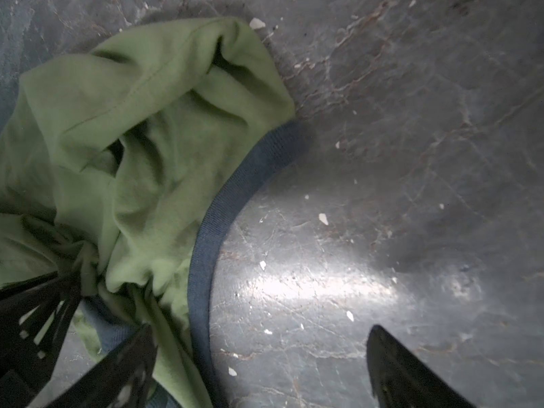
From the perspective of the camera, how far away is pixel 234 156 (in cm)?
13.6

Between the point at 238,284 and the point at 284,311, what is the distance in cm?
3.6

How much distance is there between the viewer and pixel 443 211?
109 millimetres

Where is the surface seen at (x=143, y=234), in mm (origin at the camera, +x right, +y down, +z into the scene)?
(-81, 18, 141)

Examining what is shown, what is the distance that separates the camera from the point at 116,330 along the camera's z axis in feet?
0.546

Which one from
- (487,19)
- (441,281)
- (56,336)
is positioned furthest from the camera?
(56,336)

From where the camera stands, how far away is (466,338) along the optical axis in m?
0.117

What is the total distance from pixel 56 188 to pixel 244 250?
0.529ft

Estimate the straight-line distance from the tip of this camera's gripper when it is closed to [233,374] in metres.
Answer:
0.120

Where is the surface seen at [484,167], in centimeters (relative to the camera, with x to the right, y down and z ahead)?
(9.0, -1.4, 10.1)

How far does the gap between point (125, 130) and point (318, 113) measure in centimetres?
10.6

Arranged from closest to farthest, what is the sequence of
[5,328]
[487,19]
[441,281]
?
[487,19]
[441,281]
[5,328]

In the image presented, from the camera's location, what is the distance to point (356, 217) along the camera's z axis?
0.405 feet

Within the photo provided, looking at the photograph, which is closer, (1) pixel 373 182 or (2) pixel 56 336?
(1) pixel 373 182

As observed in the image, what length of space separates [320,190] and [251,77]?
6.8 centimetres

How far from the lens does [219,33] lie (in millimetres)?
109

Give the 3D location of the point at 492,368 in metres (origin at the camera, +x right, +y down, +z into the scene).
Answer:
(0.107, 0.075, 0.115)

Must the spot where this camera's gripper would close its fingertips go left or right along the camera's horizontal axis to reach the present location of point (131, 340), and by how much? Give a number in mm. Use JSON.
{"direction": "left", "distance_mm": 45}

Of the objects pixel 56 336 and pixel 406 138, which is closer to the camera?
pixel 406 138

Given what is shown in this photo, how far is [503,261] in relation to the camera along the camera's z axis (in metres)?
0.105

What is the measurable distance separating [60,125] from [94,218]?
0.091 meters

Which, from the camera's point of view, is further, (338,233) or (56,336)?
(56,336)

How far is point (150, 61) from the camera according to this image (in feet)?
0.374

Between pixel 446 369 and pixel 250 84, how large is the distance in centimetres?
17.5

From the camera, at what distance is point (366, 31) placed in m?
0.106

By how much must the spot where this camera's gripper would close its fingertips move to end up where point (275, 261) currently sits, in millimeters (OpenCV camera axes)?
(7, -16, 53)

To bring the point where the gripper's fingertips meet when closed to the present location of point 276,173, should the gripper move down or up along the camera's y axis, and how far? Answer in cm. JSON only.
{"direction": "up", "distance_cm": 6.7}
